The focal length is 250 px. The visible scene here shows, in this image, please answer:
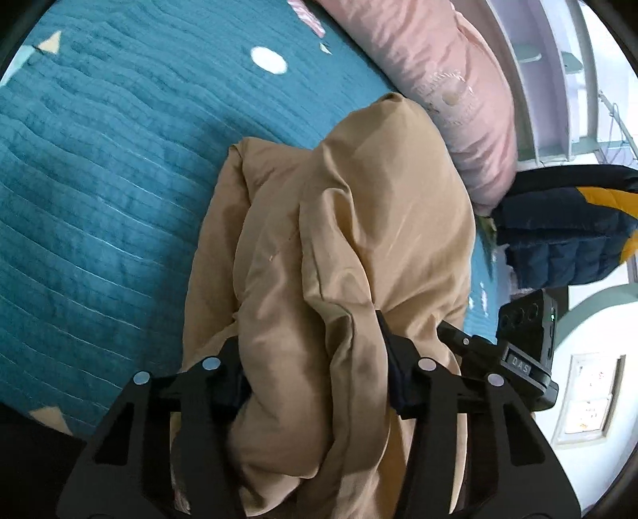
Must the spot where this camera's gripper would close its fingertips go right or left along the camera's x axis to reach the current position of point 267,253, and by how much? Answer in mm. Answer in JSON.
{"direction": "left", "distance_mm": 22}

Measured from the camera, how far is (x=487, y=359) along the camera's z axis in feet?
0.489

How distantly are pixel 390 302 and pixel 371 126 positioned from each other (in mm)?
86

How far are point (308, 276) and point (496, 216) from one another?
686 millimetres

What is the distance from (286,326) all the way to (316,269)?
2.4cm

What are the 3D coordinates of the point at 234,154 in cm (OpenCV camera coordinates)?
(-5.8, -7.1, 15.1)

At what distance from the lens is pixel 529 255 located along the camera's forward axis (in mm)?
630

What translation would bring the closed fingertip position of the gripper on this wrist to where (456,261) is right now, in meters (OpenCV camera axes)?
(0.085, -0.033, 0.006)

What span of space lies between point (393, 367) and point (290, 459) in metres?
0.049

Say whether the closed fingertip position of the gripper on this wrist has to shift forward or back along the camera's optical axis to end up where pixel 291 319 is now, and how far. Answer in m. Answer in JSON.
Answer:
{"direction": "back", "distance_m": 0.043}

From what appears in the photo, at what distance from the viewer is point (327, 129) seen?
23.8cm

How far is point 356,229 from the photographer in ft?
0.338

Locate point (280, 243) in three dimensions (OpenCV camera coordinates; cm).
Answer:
(-1.6, -0.6, 10.1)

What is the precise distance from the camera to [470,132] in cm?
39.4

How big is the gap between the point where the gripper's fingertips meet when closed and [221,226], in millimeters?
79

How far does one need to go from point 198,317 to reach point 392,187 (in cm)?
12.1

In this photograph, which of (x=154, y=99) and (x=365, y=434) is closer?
(x=365, y=434)

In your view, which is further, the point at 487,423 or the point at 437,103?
the point at 437,103

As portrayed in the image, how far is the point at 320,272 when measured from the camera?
90 millimetres

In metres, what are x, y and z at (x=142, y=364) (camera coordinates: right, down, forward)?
(-0.099, 0.059, 0.102)

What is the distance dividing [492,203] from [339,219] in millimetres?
675

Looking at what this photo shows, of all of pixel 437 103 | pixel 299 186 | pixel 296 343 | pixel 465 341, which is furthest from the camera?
pixel 437 103

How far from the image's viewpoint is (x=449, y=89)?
0.325 meters

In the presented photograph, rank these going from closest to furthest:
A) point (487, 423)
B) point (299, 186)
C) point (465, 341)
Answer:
point (487, 423)
point (299, 186)
point (465, 341)

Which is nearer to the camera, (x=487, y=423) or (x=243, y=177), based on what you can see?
(x=487, y=423)

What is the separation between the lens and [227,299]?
0.130 metres

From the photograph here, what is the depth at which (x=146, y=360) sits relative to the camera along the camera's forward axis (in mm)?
104
